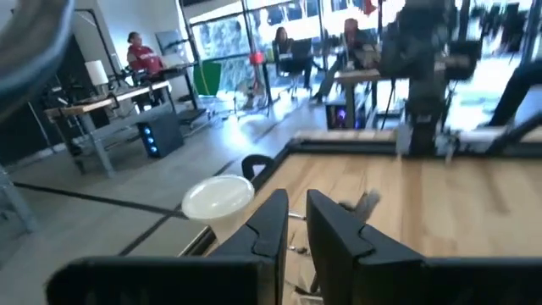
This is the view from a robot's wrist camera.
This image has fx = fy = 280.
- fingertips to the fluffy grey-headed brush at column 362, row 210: 281 mm.
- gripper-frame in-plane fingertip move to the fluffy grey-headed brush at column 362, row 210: 107 mm to the right, 138 mm down.
